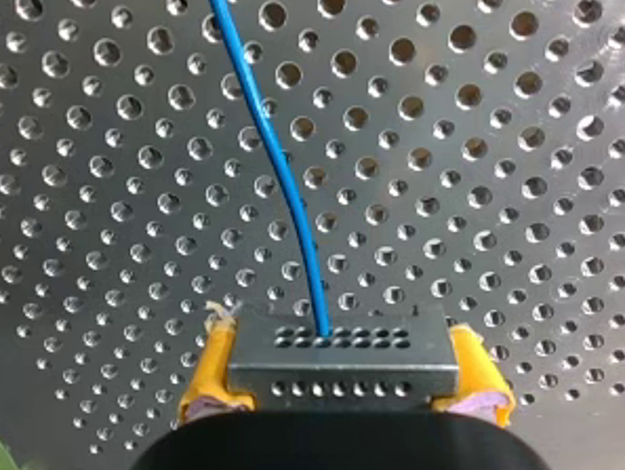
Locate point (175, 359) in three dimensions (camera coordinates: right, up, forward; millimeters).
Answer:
(-64, -58, 296)

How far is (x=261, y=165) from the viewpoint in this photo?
0.242 m

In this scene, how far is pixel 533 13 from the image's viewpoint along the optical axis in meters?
0.207

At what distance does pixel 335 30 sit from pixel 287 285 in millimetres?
107

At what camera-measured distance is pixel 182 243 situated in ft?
0.871

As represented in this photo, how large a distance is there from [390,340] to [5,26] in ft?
0.590

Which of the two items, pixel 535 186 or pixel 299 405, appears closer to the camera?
pixel 299 405

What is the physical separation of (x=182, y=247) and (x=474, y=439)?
18.8 centimetres

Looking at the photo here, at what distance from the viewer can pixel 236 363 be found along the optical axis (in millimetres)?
124

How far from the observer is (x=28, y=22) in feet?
0.728

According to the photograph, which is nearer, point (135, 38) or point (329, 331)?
point (329, 331)

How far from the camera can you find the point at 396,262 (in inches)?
10.17

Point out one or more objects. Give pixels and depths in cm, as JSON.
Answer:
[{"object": "grey block connector", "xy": [339, 363], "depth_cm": 12.2}]

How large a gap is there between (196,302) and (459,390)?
6.88 inches

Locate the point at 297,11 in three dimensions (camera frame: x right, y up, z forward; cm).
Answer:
(-0.5, 7.4, 21.2)

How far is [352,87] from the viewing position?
0.223 meters

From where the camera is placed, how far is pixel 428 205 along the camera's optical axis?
248 mm

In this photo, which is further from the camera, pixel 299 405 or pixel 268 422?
pixel 299 405
